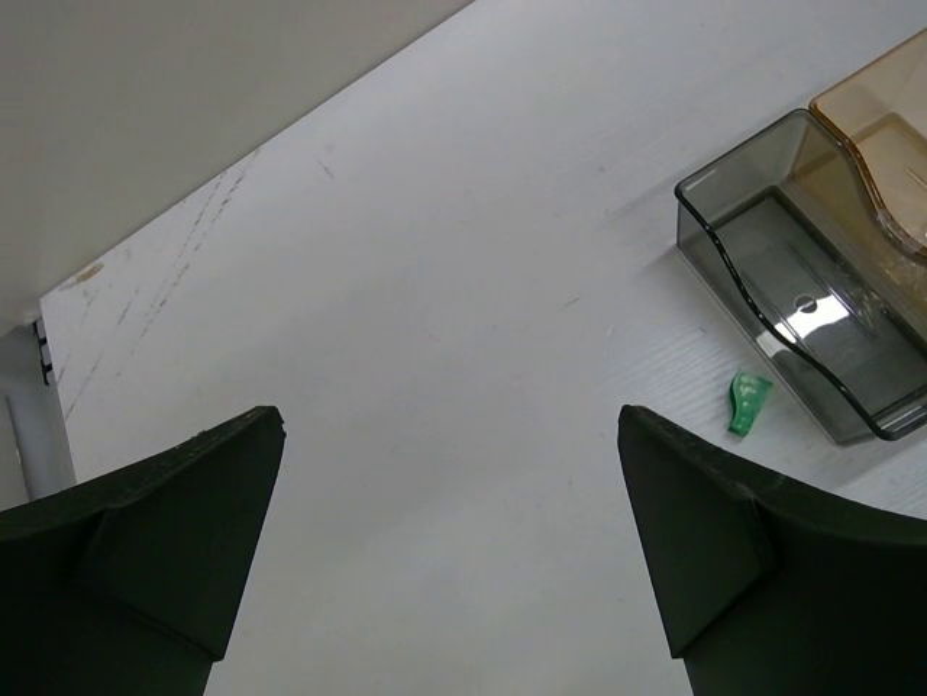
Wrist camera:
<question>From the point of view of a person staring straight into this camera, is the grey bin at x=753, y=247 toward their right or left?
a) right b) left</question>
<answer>b</answer>
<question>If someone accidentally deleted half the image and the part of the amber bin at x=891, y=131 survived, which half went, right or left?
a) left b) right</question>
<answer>a</answer>
